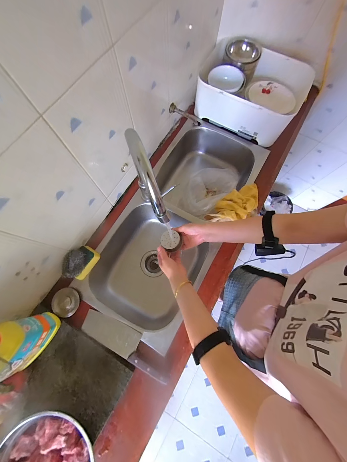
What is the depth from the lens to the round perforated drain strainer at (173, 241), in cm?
54.9
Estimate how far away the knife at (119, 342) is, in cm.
50.5
